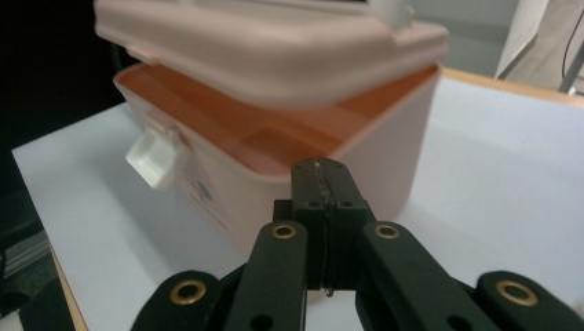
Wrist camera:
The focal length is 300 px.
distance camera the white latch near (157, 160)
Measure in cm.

18.0cm

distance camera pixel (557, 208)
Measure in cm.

25.0cm

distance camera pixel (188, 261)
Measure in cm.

25.2cm

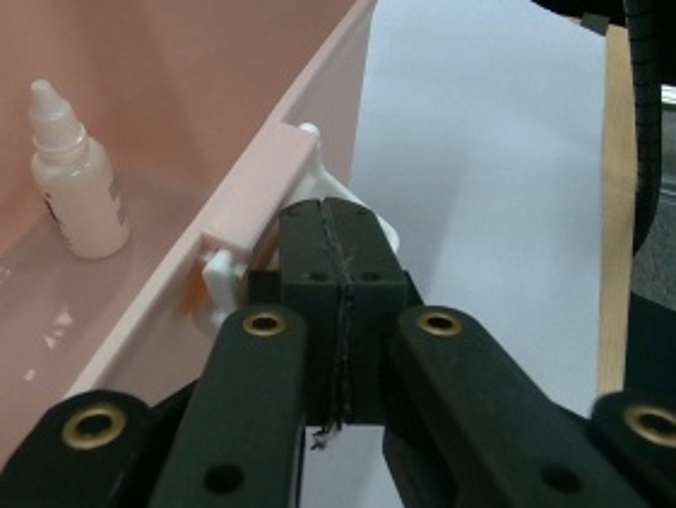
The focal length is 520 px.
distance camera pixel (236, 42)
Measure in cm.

20.3cm

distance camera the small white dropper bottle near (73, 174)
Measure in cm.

20.2cm

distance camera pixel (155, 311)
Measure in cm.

7.8cm

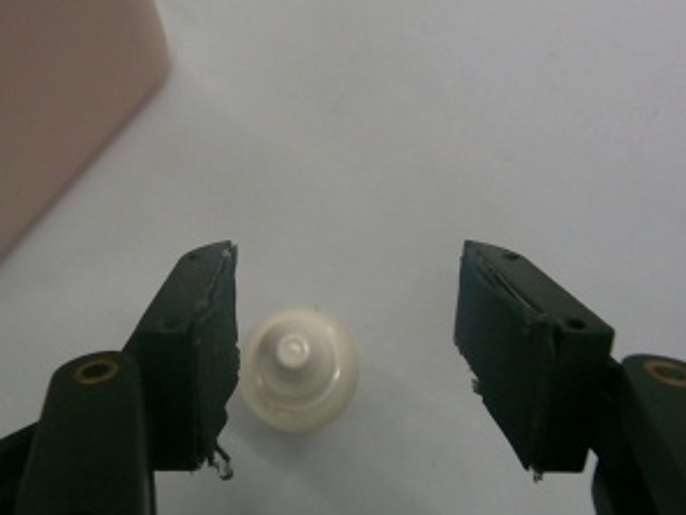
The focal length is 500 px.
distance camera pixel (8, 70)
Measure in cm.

13.4cm

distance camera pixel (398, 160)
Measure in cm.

19.9cm

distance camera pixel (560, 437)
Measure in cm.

7.4cm

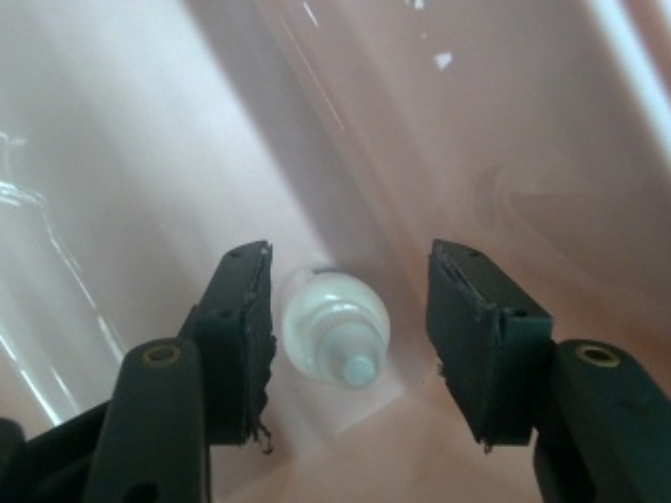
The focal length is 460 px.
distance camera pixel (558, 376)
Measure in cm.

6.9cm

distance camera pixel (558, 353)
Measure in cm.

7.1cm

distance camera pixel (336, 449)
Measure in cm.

17.2cm

